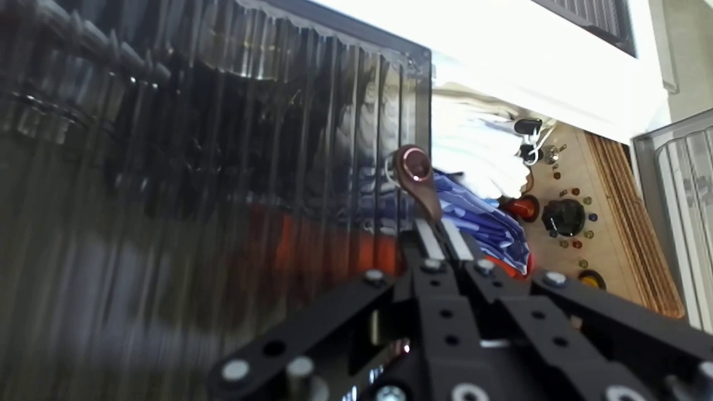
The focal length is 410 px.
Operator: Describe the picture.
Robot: A black gripper holds a brown ring-ended object beside a clear ribbed panel, with blue-and-white fabric and small colourful items on a wooden surface behind it.
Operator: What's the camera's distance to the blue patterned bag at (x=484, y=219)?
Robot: 303 millimetres
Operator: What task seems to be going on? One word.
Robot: Grasping
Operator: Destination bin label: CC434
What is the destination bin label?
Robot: The destination bin label is CC434.
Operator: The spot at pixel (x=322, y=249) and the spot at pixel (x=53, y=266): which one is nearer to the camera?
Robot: the spot at pixel (x=53, y=266)
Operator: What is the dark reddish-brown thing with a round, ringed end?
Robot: It looks like a wrench or a similar tool with a ring-shaped end.
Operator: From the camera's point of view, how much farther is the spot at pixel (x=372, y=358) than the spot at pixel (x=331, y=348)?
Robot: 23 millimetres
